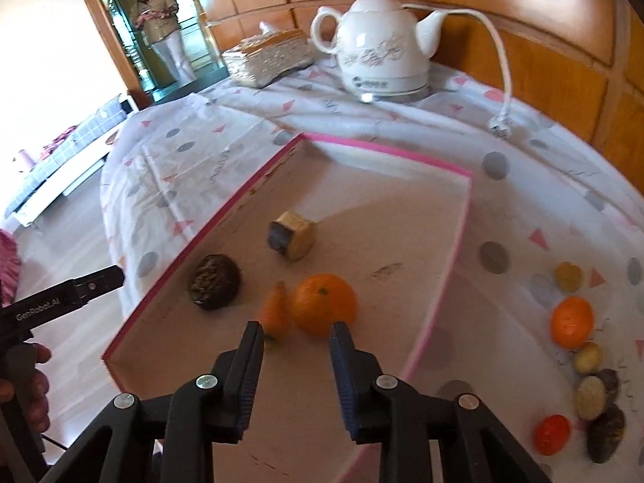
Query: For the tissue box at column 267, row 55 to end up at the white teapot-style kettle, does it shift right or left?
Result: right
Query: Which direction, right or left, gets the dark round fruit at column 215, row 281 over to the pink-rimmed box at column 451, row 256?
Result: right
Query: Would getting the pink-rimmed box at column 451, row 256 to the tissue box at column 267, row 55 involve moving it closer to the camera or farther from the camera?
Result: farther
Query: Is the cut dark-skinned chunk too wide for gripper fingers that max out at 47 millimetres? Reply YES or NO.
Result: NO
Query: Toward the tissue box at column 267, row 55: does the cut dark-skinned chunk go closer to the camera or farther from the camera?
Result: farther
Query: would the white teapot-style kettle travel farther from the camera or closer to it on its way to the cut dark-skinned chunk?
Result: closer
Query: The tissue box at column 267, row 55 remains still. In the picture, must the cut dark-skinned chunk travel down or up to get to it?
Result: up
